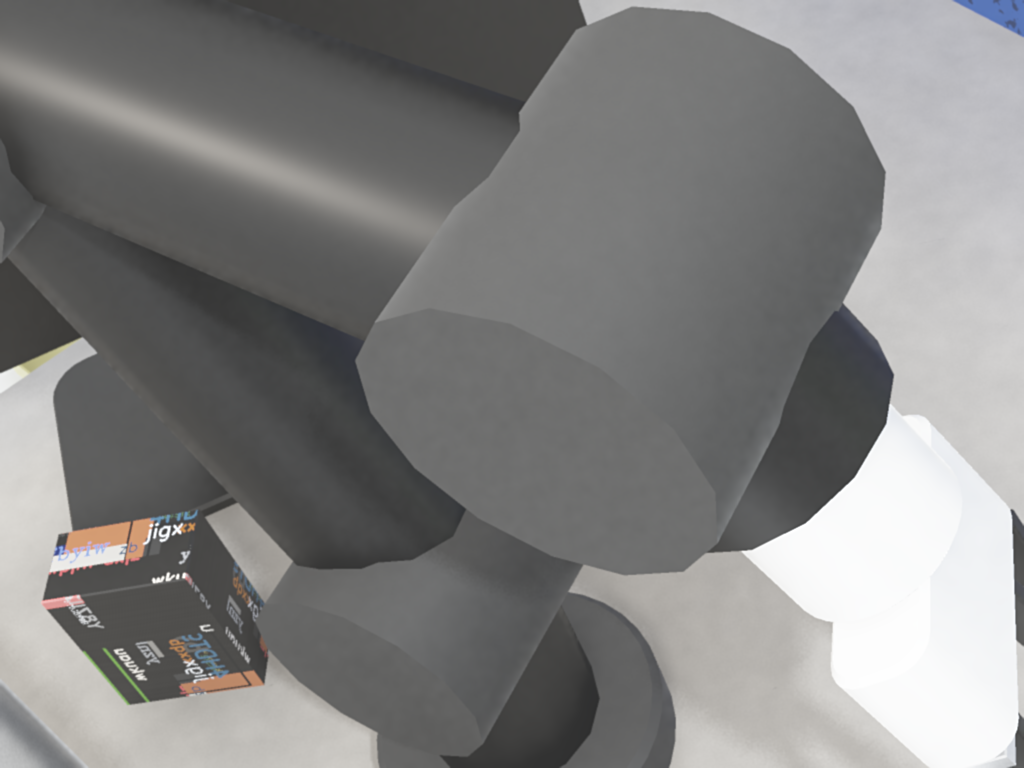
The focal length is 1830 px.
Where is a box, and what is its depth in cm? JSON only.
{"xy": [158, 608], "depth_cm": 91.4}
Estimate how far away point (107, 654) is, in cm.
94.6
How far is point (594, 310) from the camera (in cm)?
44.4
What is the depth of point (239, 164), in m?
0.524
